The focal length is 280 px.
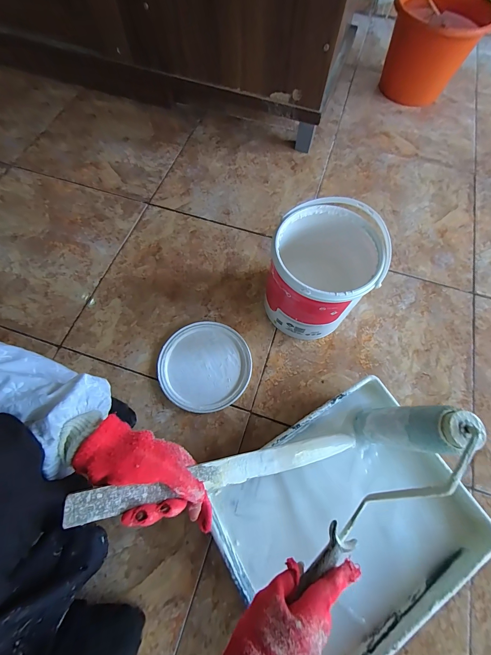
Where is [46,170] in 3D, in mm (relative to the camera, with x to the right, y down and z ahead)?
(-528, -417, 745)

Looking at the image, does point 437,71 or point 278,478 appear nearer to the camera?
point 278,478

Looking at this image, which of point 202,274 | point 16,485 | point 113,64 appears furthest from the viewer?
point 113,64

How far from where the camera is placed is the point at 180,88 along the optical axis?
78.1cm

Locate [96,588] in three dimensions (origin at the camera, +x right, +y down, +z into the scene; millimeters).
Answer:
(-224, 393, 427)

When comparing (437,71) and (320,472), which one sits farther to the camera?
(437,71)

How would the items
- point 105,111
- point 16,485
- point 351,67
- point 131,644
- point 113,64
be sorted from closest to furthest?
point 16,485, point 131,644, point 113,64, point 105,111, point 351,67

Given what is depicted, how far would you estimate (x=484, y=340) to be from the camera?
1.933 feet

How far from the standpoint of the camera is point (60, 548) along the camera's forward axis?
11.13 inches

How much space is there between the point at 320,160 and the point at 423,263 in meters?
0.406

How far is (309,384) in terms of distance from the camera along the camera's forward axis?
54.8 centimetres

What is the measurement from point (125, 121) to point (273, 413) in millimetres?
921

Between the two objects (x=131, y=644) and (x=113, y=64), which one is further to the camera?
(x=113, y=64)

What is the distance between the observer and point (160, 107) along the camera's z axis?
858 millimetres

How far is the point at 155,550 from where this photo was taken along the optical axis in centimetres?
44.6

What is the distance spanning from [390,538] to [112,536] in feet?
1.427

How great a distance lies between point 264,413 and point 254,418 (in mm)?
21

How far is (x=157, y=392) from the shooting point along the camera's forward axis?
0.535 metres

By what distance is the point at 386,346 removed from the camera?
1.900 ft

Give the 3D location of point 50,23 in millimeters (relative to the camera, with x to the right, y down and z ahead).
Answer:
(-546, -851, 785)

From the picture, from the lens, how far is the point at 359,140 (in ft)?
2.705

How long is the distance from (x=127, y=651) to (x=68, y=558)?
0.249 m

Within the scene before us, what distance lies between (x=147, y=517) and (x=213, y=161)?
0.819m
